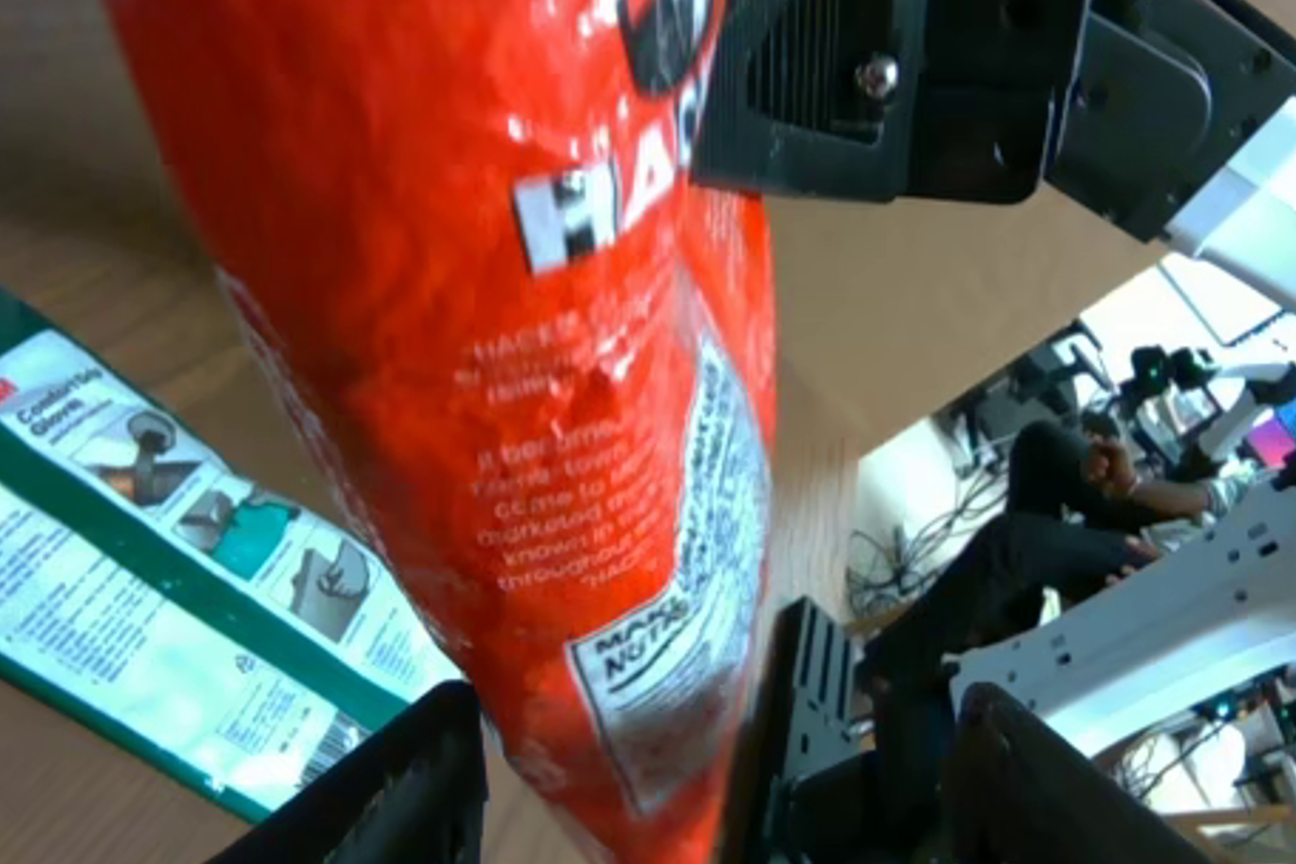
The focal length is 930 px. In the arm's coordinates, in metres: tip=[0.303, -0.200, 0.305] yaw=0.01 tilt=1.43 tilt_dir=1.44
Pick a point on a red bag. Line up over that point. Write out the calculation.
Red bag: pixel (422, 52)
Going straight down, the gripper lands at: (675, 745)
Gap right in the image ≈ -0.059 m
Gap up in the image ≈ 0.001 m
Image right, in the arm's axes = (cos(yaw), sin(yaw)) = (cos(0.01), sin(0.01)) = (1.000, 0.010)
Image up, in the arm's axes = (-sin(yaw), cos(yaw)) = (-0.010, 1.000)
Move = gap right * image right + gap up * image up = -0.059 * (1.000, 0.010) + 0.001 * (-0.010, 1.000) = (-0.059, 0.000) m
Goal = tip + move = (0.303, -0.200) + (-0.059, 0.000) = (0.244, -0.200) m
Distance to move = sqrt((-0.059)^2 + 0.000^2) = 0.059 m
Lined up to begin with (within 0.02 m)? 0.059 >= 0.02, so no
